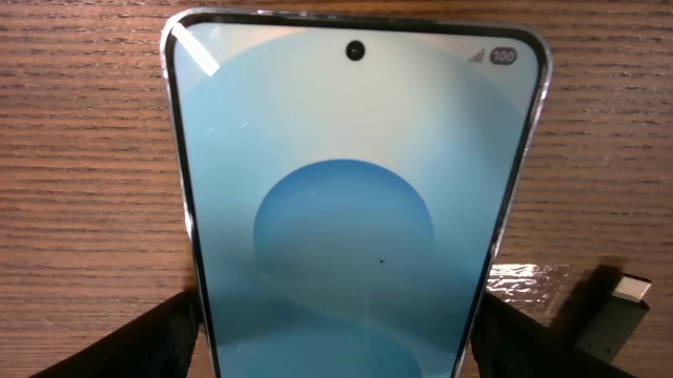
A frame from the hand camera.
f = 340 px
- my fingertips and the phone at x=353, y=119: how far apart, in centimeters?
- 5.6 cm.
